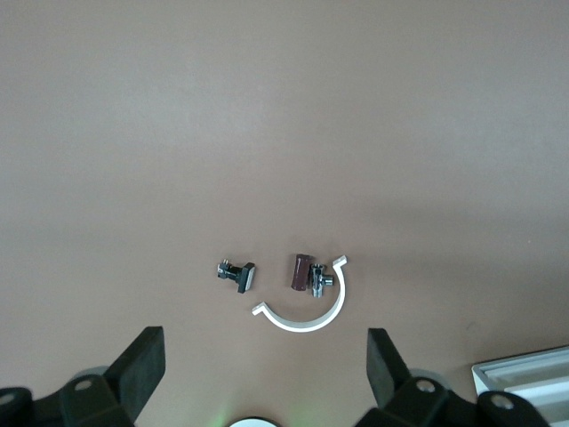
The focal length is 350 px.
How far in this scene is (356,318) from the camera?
0.65 meters

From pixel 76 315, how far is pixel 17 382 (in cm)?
20.9

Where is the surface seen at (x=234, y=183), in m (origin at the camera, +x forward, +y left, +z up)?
(0.611, 0.094, 0.060)

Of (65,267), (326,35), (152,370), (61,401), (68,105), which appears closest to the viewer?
(61,401)

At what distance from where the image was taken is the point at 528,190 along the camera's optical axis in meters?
0.59

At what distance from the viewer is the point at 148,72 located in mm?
583

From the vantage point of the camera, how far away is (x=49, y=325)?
0.68 m

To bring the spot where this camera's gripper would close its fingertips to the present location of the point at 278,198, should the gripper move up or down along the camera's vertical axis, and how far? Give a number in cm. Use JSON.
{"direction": "up", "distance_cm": 9.5}

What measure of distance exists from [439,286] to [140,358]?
0.60 m

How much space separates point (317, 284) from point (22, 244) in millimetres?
566

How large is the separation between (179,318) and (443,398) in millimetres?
635

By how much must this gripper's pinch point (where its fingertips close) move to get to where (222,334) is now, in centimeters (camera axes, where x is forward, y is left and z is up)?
(50.2, 11.5, -16.4)

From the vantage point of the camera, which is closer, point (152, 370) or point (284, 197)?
point (152, 370)

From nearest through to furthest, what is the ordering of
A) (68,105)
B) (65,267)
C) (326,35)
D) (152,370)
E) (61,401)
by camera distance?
1. (61,401)
2. (152,370)
3. (326,35)
4. (68,105)
5. (65,267)

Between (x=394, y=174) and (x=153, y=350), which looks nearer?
(x=153, y=350)

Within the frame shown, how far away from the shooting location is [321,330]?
0.65 meters

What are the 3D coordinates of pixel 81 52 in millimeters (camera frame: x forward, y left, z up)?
(583, 351, 282)

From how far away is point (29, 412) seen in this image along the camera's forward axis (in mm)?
101

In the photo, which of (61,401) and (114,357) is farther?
(114,357)

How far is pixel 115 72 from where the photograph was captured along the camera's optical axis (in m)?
0.59

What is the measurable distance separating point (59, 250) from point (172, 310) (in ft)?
0.80

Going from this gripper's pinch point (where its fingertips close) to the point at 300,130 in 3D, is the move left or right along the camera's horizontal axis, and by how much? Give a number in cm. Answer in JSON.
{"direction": "right", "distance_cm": 3.4}

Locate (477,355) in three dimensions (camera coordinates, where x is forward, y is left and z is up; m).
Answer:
(0.649, -0.362, -0.262)

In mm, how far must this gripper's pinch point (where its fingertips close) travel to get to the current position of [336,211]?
463

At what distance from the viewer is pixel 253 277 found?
25.28 inches

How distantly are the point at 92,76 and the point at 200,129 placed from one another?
0.21 metres

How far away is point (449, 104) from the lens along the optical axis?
568 mm
